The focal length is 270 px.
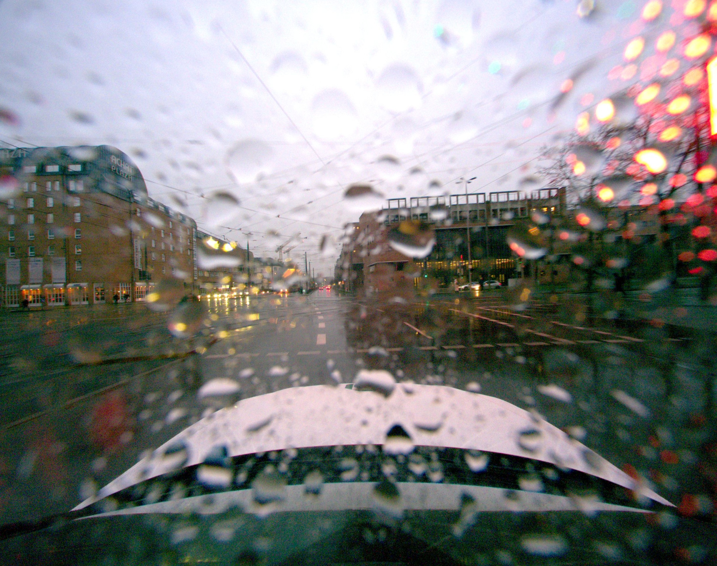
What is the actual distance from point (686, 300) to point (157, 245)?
259 ft

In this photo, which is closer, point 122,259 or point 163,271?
point 122,259

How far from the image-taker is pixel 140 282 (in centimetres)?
5411

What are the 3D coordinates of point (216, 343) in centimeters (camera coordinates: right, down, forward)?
(-414, 172, 754)

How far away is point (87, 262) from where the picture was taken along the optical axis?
46.3 meters

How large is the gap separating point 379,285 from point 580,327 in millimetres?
50701

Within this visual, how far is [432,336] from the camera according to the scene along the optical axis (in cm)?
786

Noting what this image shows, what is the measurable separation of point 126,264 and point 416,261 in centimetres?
5687

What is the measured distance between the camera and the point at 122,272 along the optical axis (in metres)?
49.5

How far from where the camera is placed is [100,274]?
152 feet

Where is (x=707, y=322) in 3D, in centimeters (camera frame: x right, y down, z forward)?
(1136, 134, 887)

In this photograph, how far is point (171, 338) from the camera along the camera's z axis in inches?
373

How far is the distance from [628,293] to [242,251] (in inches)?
1194

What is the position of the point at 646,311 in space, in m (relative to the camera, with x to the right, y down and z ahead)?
(12.70, 1.31, 12.02)

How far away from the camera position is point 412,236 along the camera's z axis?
192 ft

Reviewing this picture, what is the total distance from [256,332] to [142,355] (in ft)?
10.9

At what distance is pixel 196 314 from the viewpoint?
309 inches

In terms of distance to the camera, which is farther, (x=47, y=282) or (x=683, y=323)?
(x=47, y=282)

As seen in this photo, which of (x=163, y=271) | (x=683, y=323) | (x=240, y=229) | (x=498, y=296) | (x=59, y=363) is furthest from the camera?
(x=163, y=271)

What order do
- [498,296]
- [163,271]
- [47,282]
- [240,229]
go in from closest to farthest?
1. [498,296]
2. [240,229]
3. [47,282]
4. [163,271]

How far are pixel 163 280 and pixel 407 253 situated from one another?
55.8m

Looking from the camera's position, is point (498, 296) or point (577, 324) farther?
point (498, 296)

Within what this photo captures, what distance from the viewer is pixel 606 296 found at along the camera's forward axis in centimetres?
1906
